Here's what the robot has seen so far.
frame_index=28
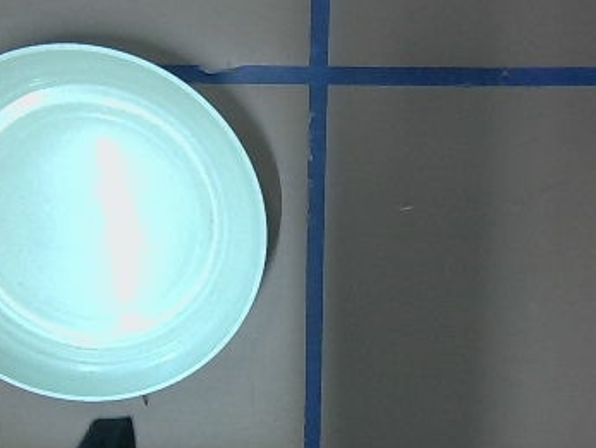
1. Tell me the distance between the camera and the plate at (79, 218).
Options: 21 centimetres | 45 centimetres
45 centimetres
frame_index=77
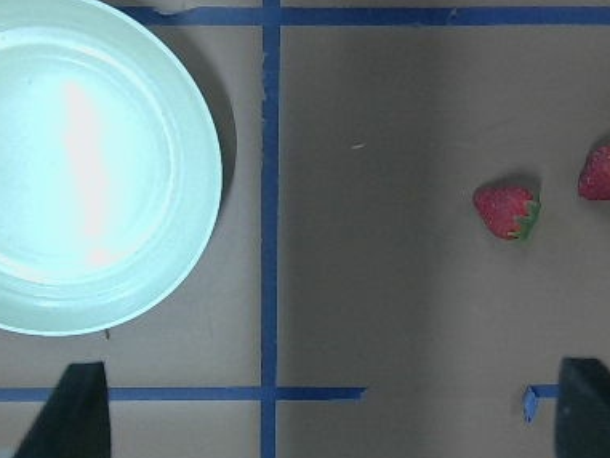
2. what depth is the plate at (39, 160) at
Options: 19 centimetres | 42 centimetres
42 centimetres
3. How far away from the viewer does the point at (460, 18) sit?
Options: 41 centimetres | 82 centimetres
41 centimetres
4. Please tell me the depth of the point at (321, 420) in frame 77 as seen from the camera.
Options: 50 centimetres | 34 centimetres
50 centimetres
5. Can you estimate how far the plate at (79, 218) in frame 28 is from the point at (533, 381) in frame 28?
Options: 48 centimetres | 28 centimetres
28 centimetres
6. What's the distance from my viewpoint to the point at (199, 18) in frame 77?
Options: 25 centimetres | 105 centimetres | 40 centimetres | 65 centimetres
40 centimetres
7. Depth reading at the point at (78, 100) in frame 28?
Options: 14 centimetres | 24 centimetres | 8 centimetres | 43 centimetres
43 centimetres
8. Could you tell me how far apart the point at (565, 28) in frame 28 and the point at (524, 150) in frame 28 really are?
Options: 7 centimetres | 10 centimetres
7 centimetres
